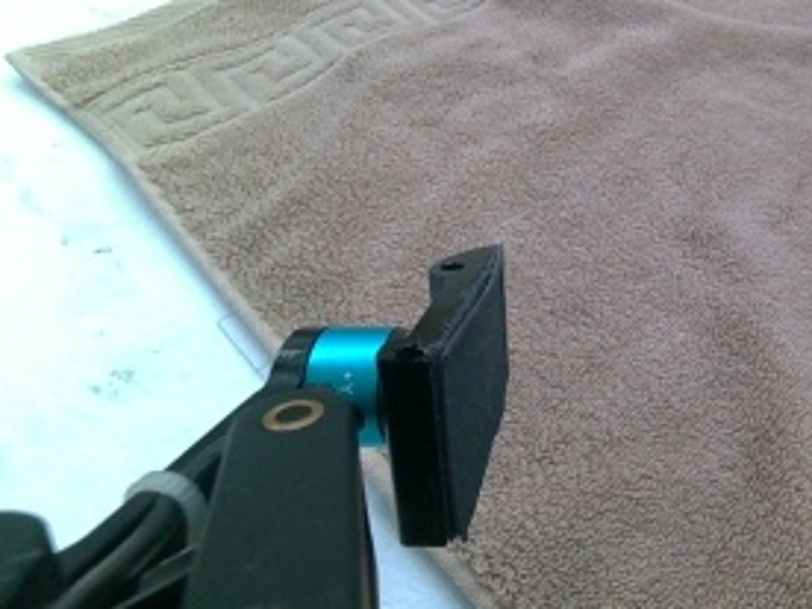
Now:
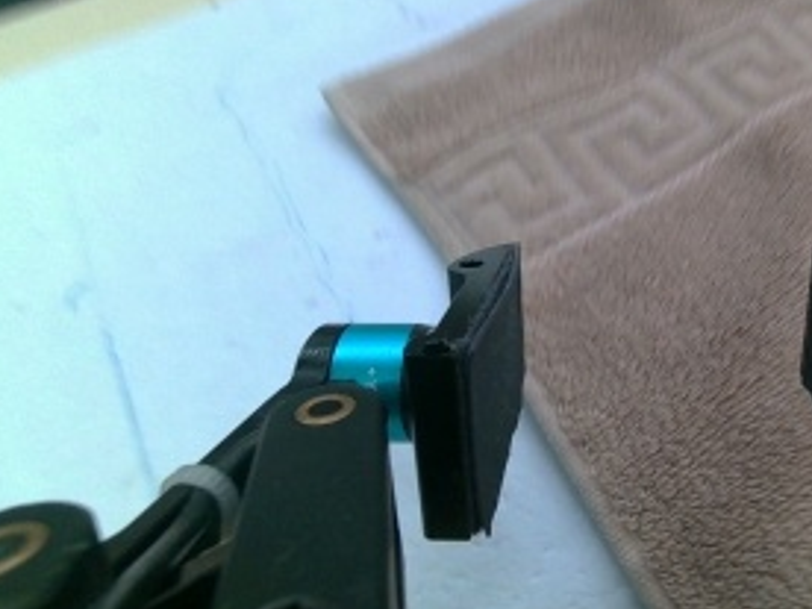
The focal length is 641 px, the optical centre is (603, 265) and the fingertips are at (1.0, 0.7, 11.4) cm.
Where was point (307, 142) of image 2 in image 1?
out of view
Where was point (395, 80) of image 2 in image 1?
[75, 49]
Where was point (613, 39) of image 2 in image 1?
[258, 15]
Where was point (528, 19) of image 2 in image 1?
[192, 7]
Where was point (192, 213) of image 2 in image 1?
out of view
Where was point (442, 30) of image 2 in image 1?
[121, 18]
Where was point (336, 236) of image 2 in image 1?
[22, 153]
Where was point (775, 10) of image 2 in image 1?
out of view
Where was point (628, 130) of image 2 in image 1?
[260, 67]
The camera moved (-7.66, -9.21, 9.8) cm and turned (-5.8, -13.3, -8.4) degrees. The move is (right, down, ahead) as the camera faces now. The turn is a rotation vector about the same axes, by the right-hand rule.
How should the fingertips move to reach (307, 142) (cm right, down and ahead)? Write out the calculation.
In image 1: out of view, so can't triangulate
Estimated depth ~ 20.1 cm
Right of the camera = (x - centre x) * depth / focal length = (307 - 603) * 20.1 / 641 = -9.3 cm
Down from the camera = (y - centre y) * depth / focal length = (142 - 265) * 20.1 / 641 = -3.9 cm
From the fingertips = (right, down, depth) - fingertips = (-9.3, -3.9, 20.1) - (1.0, 0.7, 11.4) = (-10.3, -4.6, 8.7) cm
Would the fingertips close on that exact spot? no
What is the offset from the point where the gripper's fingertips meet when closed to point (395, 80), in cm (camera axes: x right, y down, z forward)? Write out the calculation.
In image 1: (75, 49)
Lens distortion: small
With the camera's turn undone = (75, 49) rotated by (5.8, 13.3, 8.4) degrees = (308, -48)
Parallax in y = -48 - 80 = -128 px
Pixels from centre = -48 - 265 = -313 px
Depth = (focal length * move down - pixels from centre * move ahead) / parallax = (641 * (-9.21) - (-313) * 9.8) / (-128) = (-5903.61 - (-3067.4)) / (-128) = -2836.21 / (-128) = 22.2 cm
Right of the camera = (x - centre x) * depth / focal length = (395 - 603) * 22.2 / 641 = -7.2 cm
Down from the camera = (y - centre y) * depth / focal length = (80 - 265) * 22.2 / 641 = -6.4 cm
From the fingertips = (right, down, depth) - fingertips = (-7.2, -6.4, 22.2) - (1.0, 0.7, 11.4) = (-8.2, -7.1, 10.8) cm
Would the fingertips close on that exact spot? no
